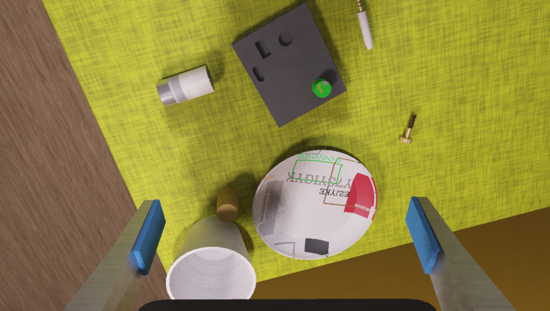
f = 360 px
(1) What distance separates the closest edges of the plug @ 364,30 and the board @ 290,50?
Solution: ~36 millimeters.
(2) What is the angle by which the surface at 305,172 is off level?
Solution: ~0 deg.
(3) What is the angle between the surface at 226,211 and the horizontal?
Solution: ~0 deg.
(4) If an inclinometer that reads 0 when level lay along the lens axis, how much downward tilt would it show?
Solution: ~66 deg.
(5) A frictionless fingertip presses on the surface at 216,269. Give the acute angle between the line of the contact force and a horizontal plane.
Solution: ~11 deg.
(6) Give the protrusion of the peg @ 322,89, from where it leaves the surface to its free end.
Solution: ~12 millimeters.
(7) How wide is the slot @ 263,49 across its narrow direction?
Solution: ~9 millimeters.
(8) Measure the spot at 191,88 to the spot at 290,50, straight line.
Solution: ~103 millimeters.
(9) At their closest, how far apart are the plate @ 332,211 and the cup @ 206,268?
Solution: ~19 millimeters.
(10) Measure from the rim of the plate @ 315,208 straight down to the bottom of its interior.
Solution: ~14 millimeters.
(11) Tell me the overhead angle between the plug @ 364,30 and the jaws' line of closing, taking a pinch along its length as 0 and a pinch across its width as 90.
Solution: ~72 deg.
